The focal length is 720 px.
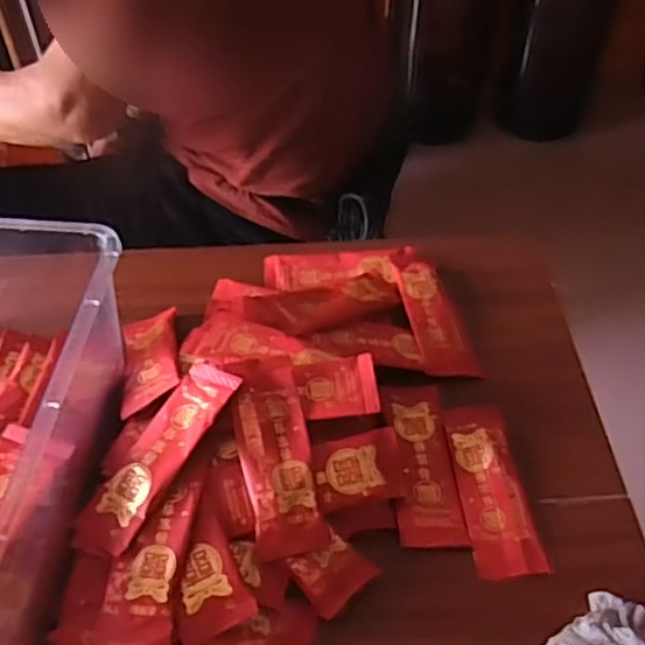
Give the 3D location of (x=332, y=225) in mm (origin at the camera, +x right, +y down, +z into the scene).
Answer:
(14, -119, 897)

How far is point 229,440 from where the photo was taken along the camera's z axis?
0.491 meters

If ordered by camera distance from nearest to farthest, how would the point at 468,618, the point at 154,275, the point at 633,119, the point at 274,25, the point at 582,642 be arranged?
1. the point at 582,642
2. the point at 468,618
3. the point at 154,275
4. the point at 274,25
5. the point at 633,119

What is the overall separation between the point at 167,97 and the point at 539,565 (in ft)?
2.150

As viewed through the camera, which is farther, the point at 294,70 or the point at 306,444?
the point at 294,70

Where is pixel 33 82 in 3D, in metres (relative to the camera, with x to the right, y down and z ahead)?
(-0.274, -0.227, 0.699)

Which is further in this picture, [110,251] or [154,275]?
[154,275]

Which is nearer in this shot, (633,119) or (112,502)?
(112,502)

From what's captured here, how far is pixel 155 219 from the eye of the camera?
2.952 ft

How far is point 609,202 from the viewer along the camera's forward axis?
6.061 feet

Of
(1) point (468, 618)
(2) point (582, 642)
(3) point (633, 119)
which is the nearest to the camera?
(2) point (582, 642)

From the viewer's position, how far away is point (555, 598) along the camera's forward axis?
460 mm

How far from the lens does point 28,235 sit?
0.498m

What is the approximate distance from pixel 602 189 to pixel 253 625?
5.542 ft

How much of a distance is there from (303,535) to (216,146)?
54.2 cm

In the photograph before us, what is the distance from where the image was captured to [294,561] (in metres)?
0.461

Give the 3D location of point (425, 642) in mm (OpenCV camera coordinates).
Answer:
(65, 203, 447)

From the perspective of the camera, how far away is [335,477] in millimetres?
485

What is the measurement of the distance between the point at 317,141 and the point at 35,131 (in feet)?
1.025

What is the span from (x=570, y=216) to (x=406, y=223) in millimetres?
450

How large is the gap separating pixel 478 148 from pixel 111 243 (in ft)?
4.785

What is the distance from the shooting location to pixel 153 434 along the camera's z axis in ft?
1.591

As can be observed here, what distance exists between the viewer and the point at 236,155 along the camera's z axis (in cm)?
85.8
